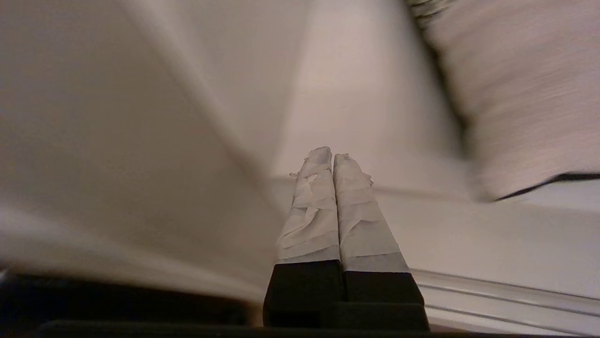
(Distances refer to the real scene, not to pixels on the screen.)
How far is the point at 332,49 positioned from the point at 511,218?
620 millimetres

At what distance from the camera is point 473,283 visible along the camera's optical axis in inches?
25.86

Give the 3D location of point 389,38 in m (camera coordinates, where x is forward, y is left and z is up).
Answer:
(0.357, -0.104, 0.157)

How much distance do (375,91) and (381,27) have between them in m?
0.091

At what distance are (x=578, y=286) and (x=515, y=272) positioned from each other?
0.120 metres

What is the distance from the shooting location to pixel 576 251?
66.4cm

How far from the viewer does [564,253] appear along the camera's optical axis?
0.664 metres

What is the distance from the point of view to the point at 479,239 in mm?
692

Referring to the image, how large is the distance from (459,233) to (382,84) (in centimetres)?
51.4

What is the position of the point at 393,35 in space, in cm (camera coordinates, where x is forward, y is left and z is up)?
(35.7, -10.9, 16.1)

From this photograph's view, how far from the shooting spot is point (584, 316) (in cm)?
62.0

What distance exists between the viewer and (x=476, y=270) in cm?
66.6

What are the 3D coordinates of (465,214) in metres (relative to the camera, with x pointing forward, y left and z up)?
(0.716, -0.389, -0.098)

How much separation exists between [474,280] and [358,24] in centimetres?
59.4

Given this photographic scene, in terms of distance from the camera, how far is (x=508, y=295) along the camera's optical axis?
64.1 cm

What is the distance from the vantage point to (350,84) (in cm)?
34.0

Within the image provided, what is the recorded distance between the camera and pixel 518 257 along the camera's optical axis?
670mm
